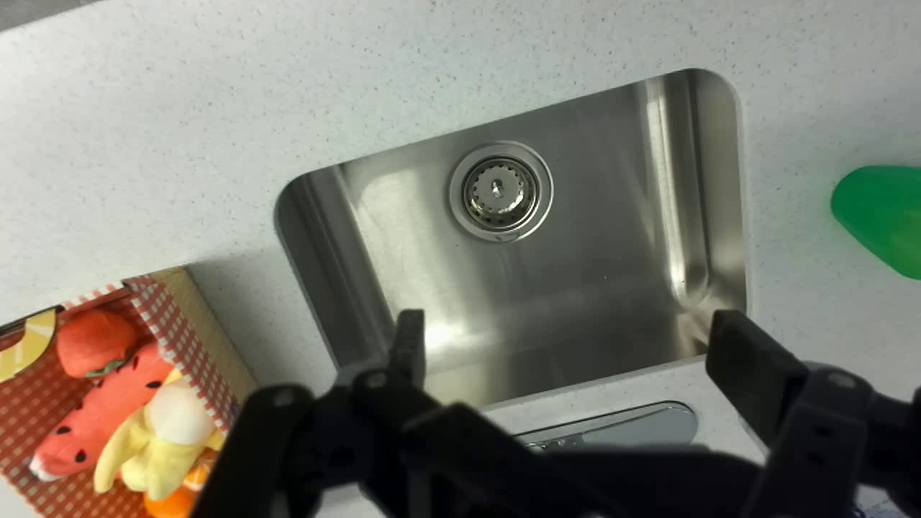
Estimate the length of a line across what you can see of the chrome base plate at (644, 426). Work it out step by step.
Actual span ≈ 15.9 cm
Edge pixels: (535, 429), (698, 421)
Apparent span = sqrt((698 - 535)^2 + (429 - 421)^2) = 163 px
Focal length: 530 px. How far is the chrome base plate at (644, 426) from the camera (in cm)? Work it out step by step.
Depth = focal length * actual span / apparent span = 530 * 15.9 / 163 = 51.7 cm
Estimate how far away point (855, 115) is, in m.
0.41
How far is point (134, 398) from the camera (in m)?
0.43
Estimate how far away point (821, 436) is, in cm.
9.0
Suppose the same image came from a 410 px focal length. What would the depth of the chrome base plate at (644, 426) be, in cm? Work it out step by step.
Depth = focal length * actual span / apparent span = 410 * 15.9 / 163 = 40.0 cm
